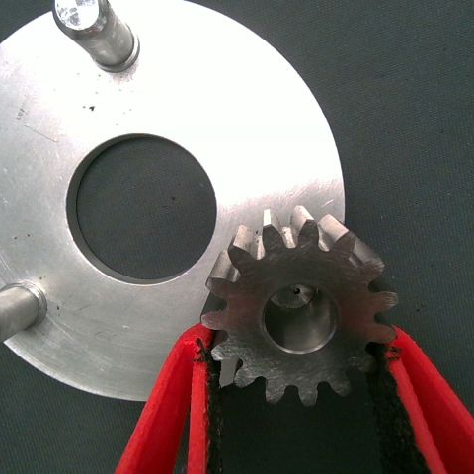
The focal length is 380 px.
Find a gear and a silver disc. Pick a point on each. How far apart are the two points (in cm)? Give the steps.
Gear: pixel (297, 318), depth ~ 8.8 cm
Silver disc: pixel (207, 88), depth ~ 12.3 cm
Difference in the image plane ~ 7.2 cm
Depth difference = 12.3 - 8.8 = 3.5 cm
Distance = sqrt(difference in the image plane**2 + depth difference**2) = sqrt(7.2**2 + 3.5**2) = 8.0 cm
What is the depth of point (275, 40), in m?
0.127
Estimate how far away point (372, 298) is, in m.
0.078
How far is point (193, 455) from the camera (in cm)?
6.3
